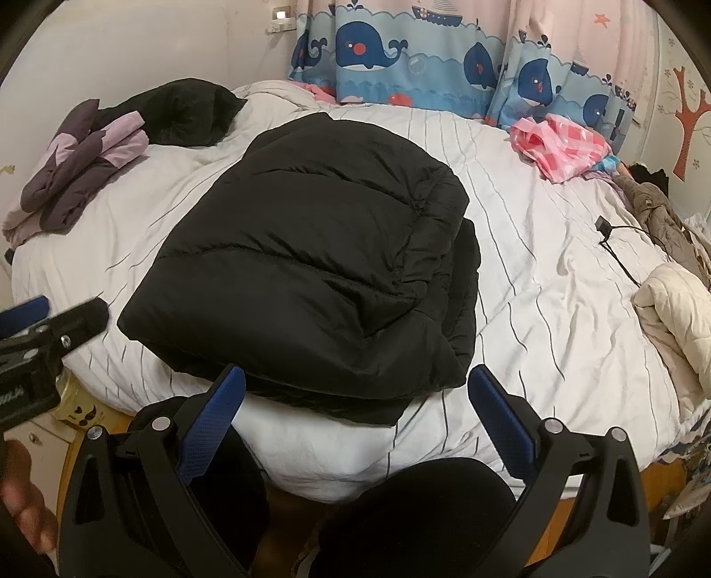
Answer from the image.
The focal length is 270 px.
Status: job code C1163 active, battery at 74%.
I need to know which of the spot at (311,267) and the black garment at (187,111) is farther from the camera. The more distant is the black garment.
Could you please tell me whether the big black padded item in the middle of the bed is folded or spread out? It is folded.
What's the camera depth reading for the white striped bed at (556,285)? Roughly 12.9 inches from the viewpoint.
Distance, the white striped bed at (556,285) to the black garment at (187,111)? roughly 33.3 inches
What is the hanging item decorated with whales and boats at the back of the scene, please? It is a curtain with a sea-themed pattern.
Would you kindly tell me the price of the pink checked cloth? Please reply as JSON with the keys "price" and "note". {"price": null, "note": "The price can't be told from the photo."}
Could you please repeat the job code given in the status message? C1163
